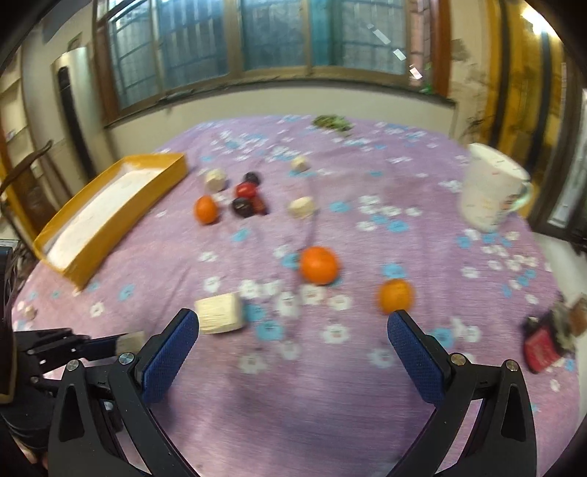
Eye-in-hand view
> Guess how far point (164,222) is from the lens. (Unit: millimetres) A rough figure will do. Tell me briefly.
Point (164,222) sits about 286 mm away.
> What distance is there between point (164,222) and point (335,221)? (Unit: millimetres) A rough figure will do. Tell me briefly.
Around 235 mm.
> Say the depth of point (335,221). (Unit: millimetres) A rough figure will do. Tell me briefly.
About 263 mm from the camera.
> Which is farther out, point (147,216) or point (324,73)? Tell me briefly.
I think point (324,73).
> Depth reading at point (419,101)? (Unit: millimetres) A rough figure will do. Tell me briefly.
Somewhere near 958 mm.
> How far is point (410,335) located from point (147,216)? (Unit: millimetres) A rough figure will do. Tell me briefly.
That's roughly 365 mm.
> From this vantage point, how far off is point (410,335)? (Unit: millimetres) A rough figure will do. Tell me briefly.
It's 81 mm away.
